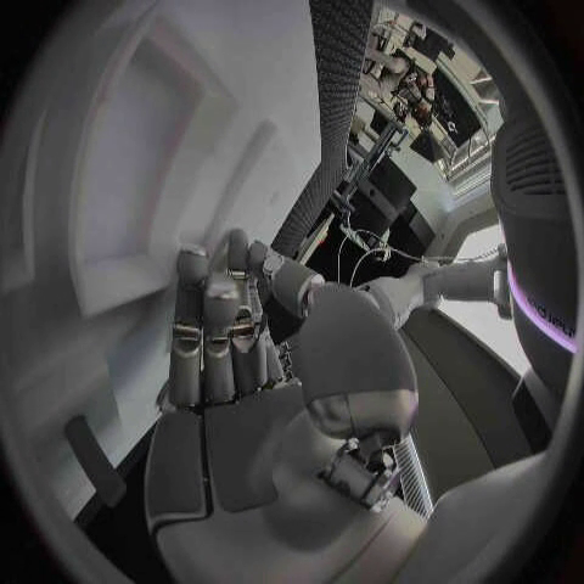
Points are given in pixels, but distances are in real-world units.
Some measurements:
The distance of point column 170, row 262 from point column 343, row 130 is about 29.2 cm.
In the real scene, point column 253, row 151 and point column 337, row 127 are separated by 18.1 cm, point to point.
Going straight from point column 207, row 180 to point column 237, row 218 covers 4.5 cm.
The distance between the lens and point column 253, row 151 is 8.3 cm.
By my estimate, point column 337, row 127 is 18.1 cm from the camera.
